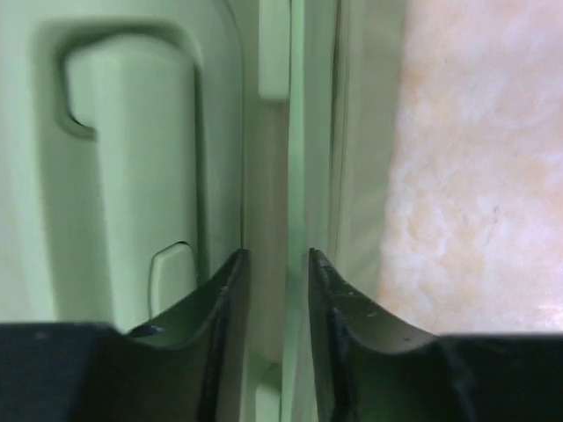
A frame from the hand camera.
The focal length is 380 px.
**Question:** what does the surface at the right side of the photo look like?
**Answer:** mottled pinkish-beige, like stone or tile

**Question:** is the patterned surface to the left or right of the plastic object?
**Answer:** to the right of it

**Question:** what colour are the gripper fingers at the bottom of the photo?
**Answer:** the gripper fingers are black.

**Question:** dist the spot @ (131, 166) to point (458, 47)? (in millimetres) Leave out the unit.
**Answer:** 244

